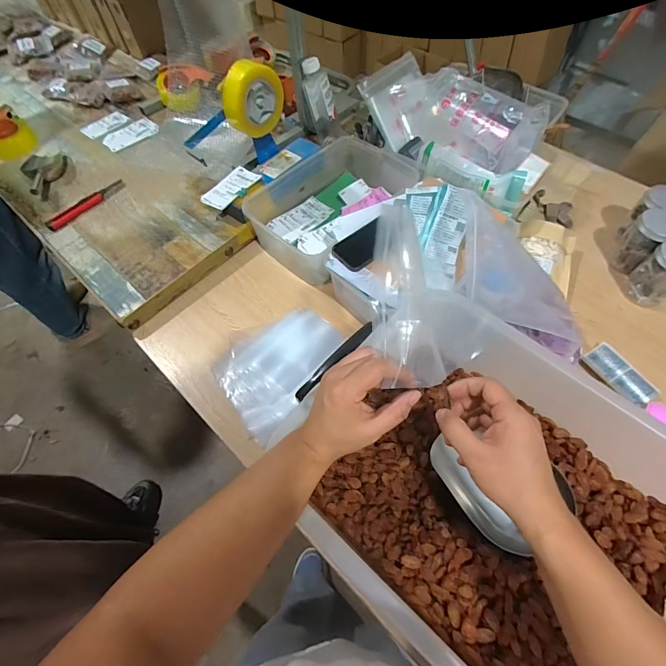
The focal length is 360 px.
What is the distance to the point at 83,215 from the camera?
0.855m

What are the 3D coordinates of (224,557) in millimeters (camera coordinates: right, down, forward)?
(-83, 172, 277)

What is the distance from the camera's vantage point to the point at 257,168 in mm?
840

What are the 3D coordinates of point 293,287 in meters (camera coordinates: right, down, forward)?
(-0.087, -0.100, 0.789)

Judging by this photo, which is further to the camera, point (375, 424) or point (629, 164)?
point (629, 164)

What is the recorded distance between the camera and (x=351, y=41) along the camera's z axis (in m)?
2.226

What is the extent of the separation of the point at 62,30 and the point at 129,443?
1.447 meters

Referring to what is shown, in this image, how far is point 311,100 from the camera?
2.815 feet

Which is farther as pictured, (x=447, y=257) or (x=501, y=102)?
(x=501, y=102)

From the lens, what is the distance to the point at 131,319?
72.7 centimetres

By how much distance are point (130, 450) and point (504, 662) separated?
4.435 feet

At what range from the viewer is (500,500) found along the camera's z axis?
0.278 m

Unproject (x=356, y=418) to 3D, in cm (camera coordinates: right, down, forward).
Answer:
(2.0, 7.5, 31.8)

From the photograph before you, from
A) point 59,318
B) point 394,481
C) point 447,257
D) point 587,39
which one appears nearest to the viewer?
point 394,481

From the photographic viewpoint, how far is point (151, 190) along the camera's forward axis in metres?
0.875

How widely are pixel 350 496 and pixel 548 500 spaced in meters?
0.220

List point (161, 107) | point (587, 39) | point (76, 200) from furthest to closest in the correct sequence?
point (587, 39), point (161, 107), point (76, 200)

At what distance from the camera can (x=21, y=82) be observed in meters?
1.157

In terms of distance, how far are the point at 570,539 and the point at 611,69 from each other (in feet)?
7.746

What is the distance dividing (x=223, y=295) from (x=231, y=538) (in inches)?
23.01

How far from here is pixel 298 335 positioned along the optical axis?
721 millimetres

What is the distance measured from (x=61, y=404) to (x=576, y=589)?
171.3cm

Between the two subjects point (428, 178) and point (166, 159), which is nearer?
point (428, 178)
